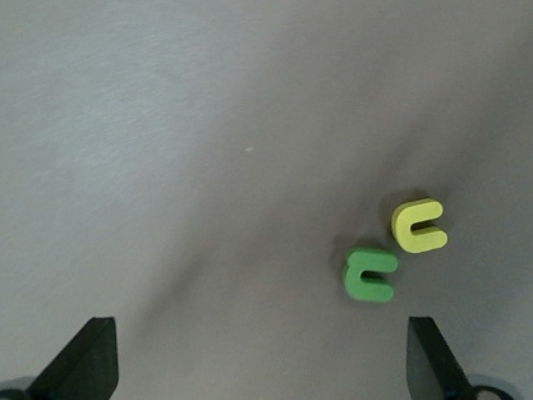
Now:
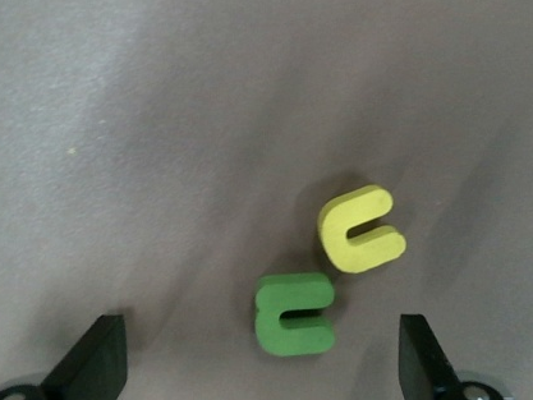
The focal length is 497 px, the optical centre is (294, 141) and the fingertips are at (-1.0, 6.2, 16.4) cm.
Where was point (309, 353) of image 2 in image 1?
[377, 301]
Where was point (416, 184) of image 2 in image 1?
[458, 202]
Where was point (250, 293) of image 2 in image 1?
[343, 256]
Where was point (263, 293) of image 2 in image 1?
[353, 256]
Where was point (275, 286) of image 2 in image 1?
[361, 254]
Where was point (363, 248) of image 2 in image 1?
[420, 238]
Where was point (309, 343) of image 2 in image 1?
[377, 294]
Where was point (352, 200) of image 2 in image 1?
[416, 205]
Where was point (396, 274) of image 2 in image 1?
[439, 257]
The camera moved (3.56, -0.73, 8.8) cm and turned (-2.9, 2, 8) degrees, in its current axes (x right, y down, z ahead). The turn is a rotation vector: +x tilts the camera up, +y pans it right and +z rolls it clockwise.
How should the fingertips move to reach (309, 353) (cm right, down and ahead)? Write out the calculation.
Same point in image 1: (377, 301)
Lens distortion: small
Without the rotation = (377, 301) rotated by (2.9, -2, -8) degrees = (378, 261)
Disparity in y = 261 - 353 = -92 px
Pixels from centre = 261 - 141 = 120 px
Depth = (focal length * move down - pixels from centre * move ahead) / disparity = (497 * (-0.73) - 120 * 8.8) / (-92) = (-362.81 - 1056) / (-92) = -1418.81 / (-92) = 15.4 cm
Right of the camera = (x - centre x) * depth / focal length = (309 - 294) * 15.4 / 497 = 0.5 cm
Down from the camera = (y - centre y) * depth / focal length = (353 - 141) * 15.4 / 497 = 6.6 cm
Offset = (right, down, depth) - fingertips = (0.5, 6.6, 15.4) - (-1.0, 6.2, 16.4) = (1.5, 0.4, -1.0) cm
Between the fingers? yes
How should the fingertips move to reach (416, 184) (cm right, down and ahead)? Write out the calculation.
Same point in image 1: (458, 202)
Lens distortion: small
Without the rotation = (458, 202) rotated by (2.9, -2, -8) degrees = (443, 154)
Disparity in y = 154 - 184 = -30 px
Pixels from centre = 154 - 141 = 13 px
Depth = (focal length * move down - pixels from centre * move ahead) / disparity = (497 * (-0.73) - 13 * 8.8) / (-30) = (-362.81 - 114.4) / (-30) = -477.21 / (-30) = 15.9 cm
Right of the camera = (x - centre x) * depth / focal length = (416 - 294) * 15.9 / 497 = 3.9 cm
Down from the camera = (y - centre y) * depth / focal length = (184 - 141) * 15.9 / 497 = 1.4 cm
Offset = (right, down, depth) - fingertips = (3.9, 1.4, 15.9) - (-1.0, 6.2, 16.4) = (4.9, -4.8, -0.5) cm
Between the fingers? no
